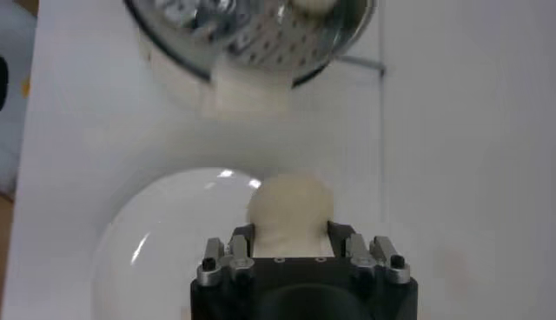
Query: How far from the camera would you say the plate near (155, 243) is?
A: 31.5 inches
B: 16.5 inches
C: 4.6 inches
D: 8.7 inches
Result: B
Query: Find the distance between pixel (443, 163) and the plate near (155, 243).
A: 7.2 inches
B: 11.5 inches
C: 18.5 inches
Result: C
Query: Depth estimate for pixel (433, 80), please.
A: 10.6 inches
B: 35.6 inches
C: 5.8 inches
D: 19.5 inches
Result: D
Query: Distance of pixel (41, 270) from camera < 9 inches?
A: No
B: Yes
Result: A
